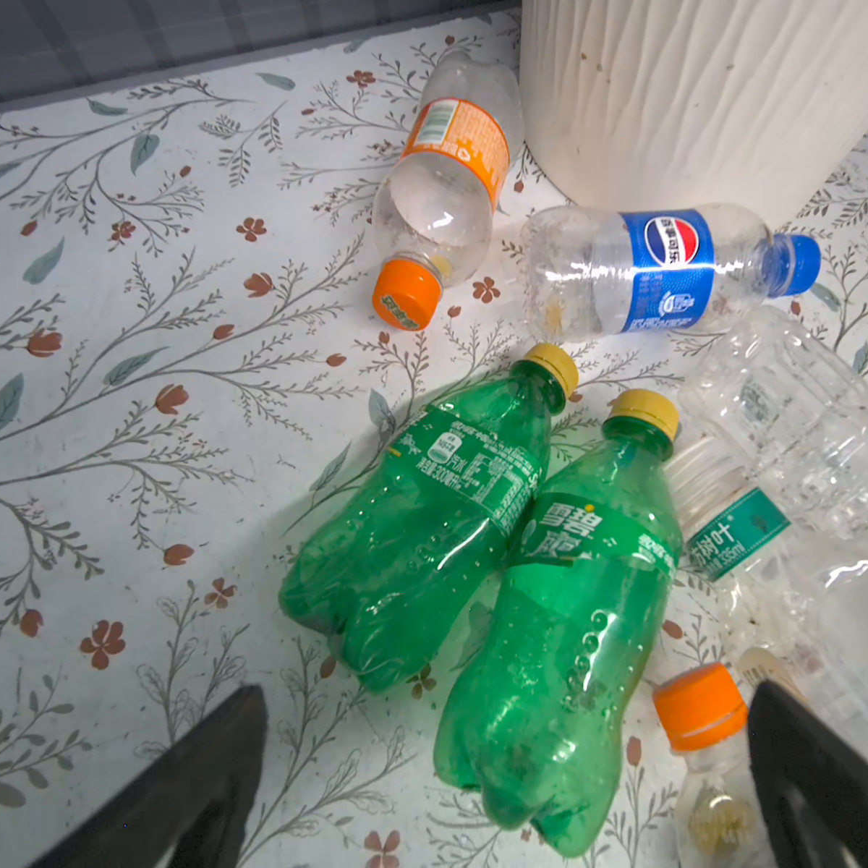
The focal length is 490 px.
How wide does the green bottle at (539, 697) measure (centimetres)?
Probably around 5.5 centimetres.

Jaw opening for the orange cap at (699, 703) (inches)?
Just about 1.1 inches.

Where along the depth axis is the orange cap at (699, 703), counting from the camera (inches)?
6.6 inches or so.

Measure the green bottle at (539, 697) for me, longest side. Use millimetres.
Best guess, 157 millimetres.

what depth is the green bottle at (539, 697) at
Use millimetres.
Around 155 millimetres.

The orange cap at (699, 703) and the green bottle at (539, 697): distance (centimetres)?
~5.9 centimetres

